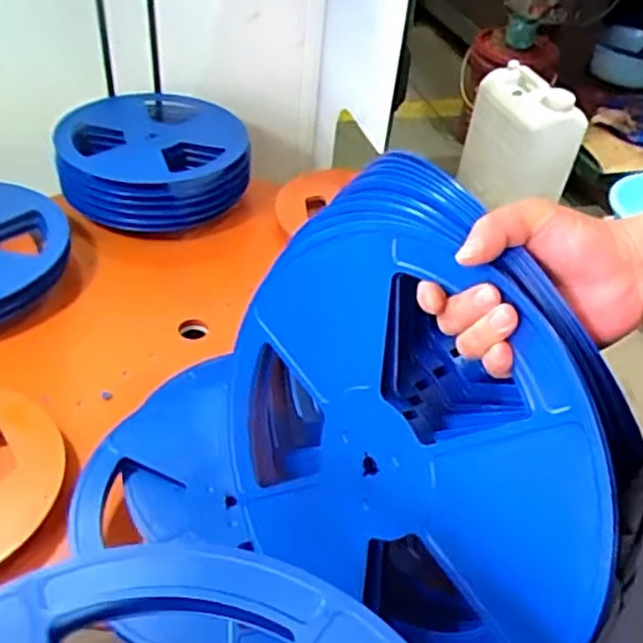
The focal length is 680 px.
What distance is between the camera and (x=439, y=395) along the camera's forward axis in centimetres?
46.9

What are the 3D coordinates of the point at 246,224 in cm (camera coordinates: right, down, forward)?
(-12.9, -16.8, 116.4)

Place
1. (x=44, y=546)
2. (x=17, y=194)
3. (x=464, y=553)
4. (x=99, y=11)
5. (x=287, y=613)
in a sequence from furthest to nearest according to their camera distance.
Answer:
1. (x=99, y=11)
2. (x=17, y=194)
3. (x=44, y=546)
4. (x=464, y=553)
5. (x=287, y=613)

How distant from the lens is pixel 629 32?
2.249 metres

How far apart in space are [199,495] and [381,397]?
0.347 meters

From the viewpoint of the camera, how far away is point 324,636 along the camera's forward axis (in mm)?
329

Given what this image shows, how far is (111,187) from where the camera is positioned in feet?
3.440

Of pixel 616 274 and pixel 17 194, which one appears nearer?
pixel 616 274

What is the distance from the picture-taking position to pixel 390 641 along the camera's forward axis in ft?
1.075

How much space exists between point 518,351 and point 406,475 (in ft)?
0.386

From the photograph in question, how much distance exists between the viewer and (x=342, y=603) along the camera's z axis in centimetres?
33.9

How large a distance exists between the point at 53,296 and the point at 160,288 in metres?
0.156

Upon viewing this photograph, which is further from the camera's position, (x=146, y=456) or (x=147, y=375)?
(x=147, y=375)

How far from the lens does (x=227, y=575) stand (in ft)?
1.158

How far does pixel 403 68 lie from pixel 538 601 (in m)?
0.901

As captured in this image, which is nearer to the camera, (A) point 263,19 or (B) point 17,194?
(B) point 17,194

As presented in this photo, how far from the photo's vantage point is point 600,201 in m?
2.068

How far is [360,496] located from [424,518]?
5.6cm

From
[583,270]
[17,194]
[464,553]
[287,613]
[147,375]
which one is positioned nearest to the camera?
[287,613]

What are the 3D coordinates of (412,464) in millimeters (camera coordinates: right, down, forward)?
(59, 92, 433)

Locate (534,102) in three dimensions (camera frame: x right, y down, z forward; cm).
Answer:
(56.0, -57.6, 177.4)

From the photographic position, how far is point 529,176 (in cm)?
199.0

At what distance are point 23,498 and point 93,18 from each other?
87.9cm
